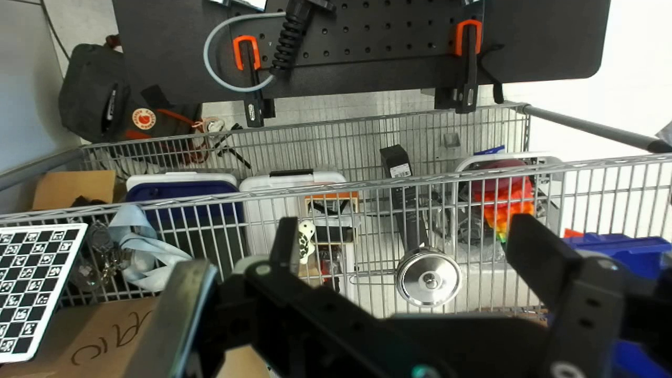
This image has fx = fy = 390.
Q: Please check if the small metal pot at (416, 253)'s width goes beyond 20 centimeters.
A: No.
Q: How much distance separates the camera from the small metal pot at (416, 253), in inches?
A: About 23.8 inches.
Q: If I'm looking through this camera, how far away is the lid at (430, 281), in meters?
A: About 0.614 meters.
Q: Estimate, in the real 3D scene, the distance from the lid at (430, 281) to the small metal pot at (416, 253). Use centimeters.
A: About 5.2 centimeters.
